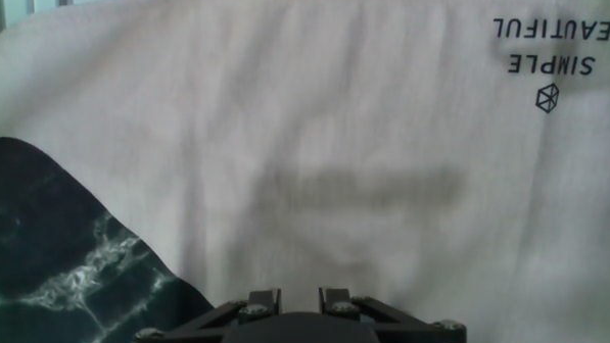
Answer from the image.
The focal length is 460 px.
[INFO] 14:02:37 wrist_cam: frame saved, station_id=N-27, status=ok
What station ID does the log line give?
The station ID in the log line is N-27.
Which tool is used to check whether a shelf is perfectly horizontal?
A spirit level
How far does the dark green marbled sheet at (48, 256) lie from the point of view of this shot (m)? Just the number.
0.311
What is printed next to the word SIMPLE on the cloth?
A small hexagon-shaped symbol
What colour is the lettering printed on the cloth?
Black
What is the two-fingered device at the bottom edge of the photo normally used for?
It is normally used for gripping and picking up objects.
